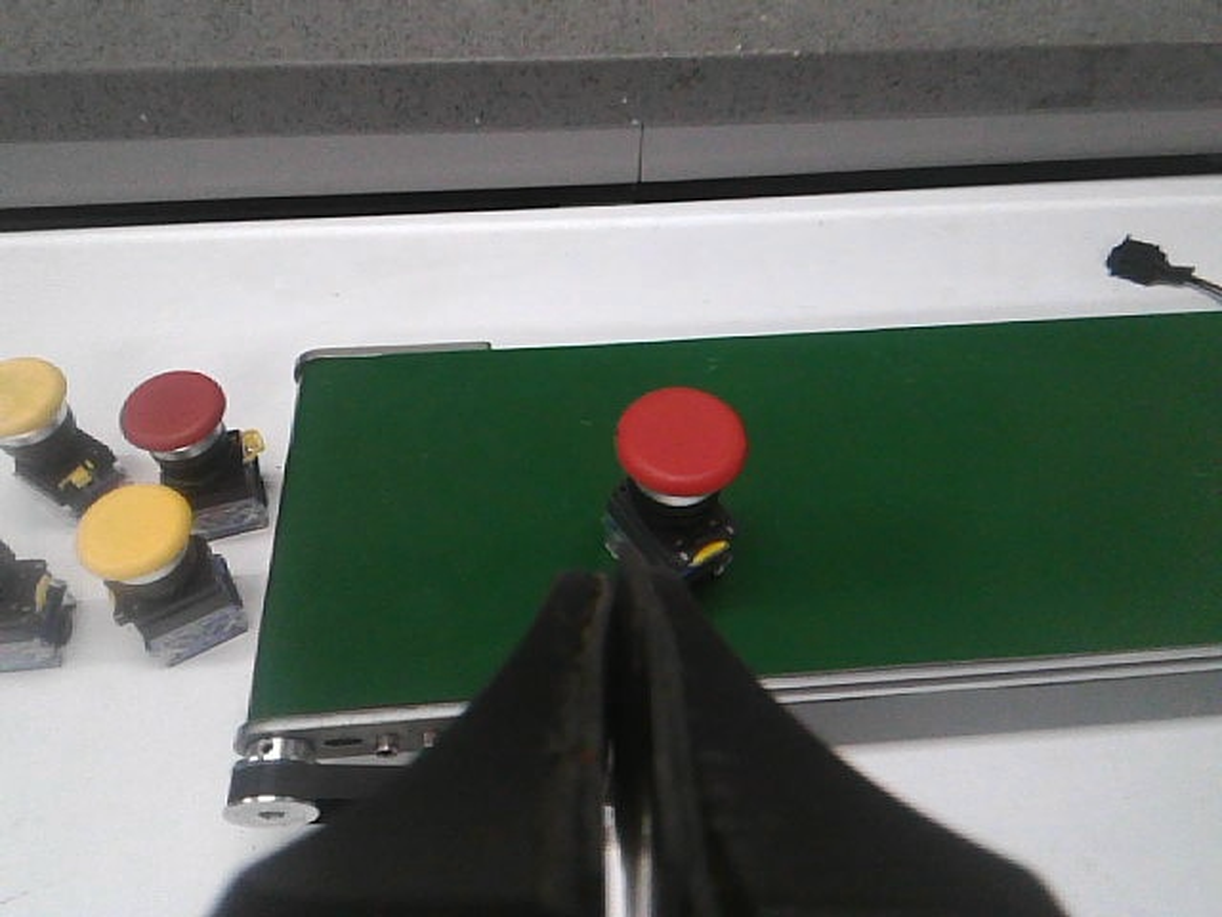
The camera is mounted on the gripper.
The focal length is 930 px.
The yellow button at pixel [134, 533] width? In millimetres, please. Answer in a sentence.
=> The yellow button at pixel [134, 533] is approximately 36 millimetres in width.
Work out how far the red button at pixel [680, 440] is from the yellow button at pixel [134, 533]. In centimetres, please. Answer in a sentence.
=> The distance separating the red button at pixel [680, 440] and the yellow button at pixel [134, 533] is roughly 19.1 centimetres.
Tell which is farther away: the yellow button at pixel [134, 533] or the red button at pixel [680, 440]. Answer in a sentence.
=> When the yellow button at pixel [134, 533] and the red button at pixel [680, 440] are compared by camera distance, the farther is the yellow button.
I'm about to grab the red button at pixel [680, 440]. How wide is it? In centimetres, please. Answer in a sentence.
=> The span of the red button at pixel [680, 440] from edge to edge is 3.8 centimetres.
